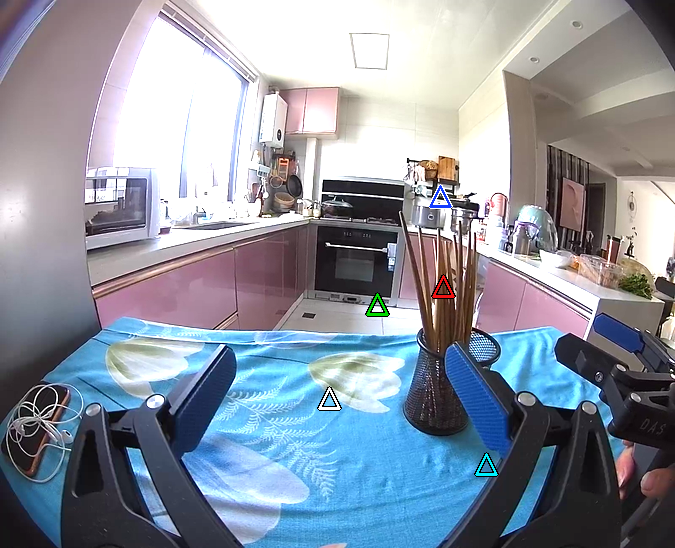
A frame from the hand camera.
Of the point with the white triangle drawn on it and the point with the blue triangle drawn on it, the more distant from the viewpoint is the point with the blue triangle drawn on it.
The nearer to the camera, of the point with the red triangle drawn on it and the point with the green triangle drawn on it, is the point with the red triangle drawn on it.
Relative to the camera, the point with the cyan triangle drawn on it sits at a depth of 169 millimetres.
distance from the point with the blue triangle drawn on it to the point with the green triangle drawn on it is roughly 1408 millimetres
